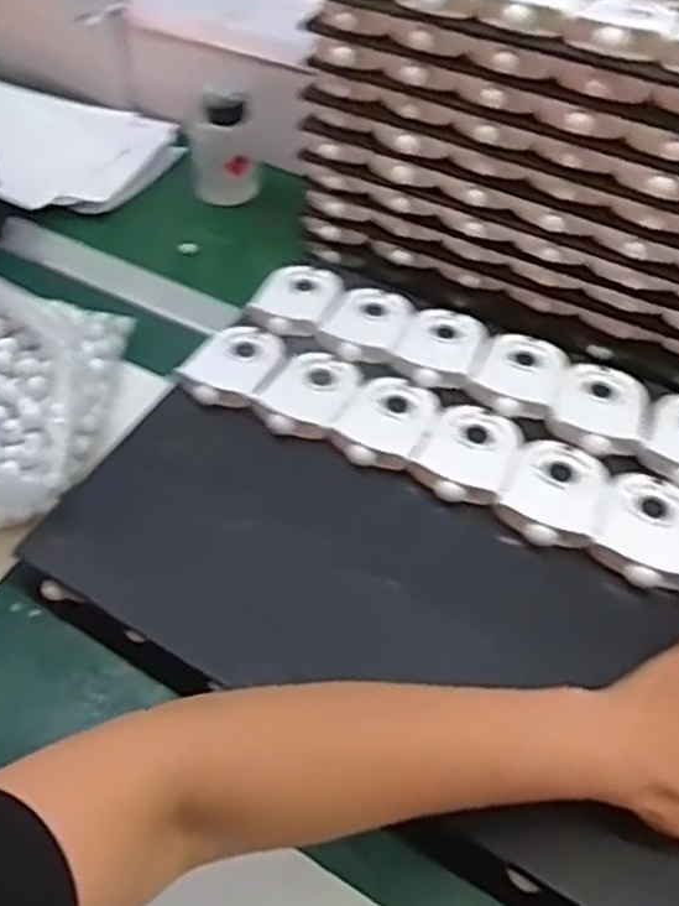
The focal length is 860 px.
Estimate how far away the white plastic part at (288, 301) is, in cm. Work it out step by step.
Endpoints: (315, 267), (271, 332)
Actual size ~ 6.4 cm
Size in the image = sqrt((315 - 271)**2 + (332 - 267)**2) = 78 px
Distance from the camera = focal length * actual size / size in the image = 860 * 6.4 / 78 = 70.6 cm
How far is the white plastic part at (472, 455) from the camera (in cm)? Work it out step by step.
Endpoints: (486, 409), (441, 499)
Actual size ~ 6.8 cm
Size in the image = sqrt((486 - 441)**2 + (499 - 409)**2) = 101 px
Distance from the camera = focal length * actual size / size in the image = 860 * 6.8 / 101 = 57.9 cm
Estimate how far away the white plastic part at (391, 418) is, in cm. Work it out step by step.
Endpoints: (408, 381), (354, 464)
Actual size ~ 7.0 cm
Size in the image = sqrt((408 - 354)**2 + (464 - 381)**2) = 99 px
Distance from the camera = focal length * actual size / size in the image = 860 * 7.0 / 99 = 60.8 cm
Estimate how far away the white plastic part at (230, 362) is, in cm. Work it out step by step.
Endpoints: (268, 332), (202, 404)
Actual size ~ 7.3 cm
Size in the image = sqrt((268 - 202)**2 + (404 - 332)**2) = 98 px
Distance from the camera = focal length * actual size / size in the image = 860 * 7.3 / 98 = 64.1 cm
